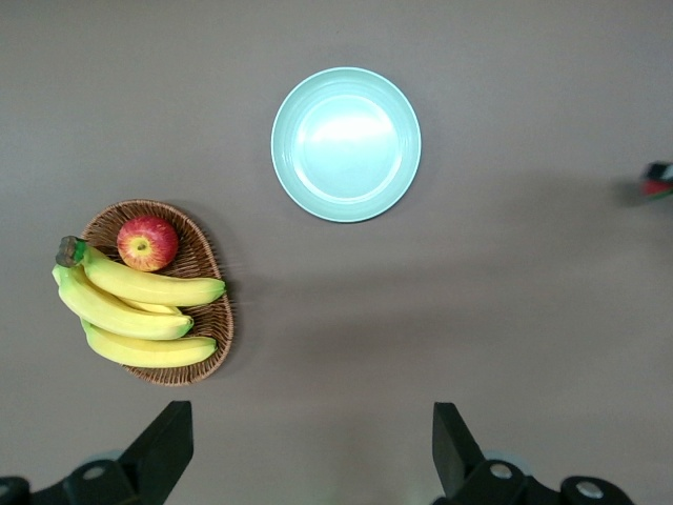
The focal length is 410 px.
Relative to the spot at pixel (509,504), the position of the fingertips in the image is higher.
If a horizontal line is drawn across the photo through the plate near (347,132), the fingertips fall below it.
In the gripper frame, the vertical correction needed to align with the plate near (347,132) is 8 inches up.
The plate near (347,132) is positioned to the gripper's right.
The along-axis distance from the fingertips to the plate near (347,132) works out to 16 inches.
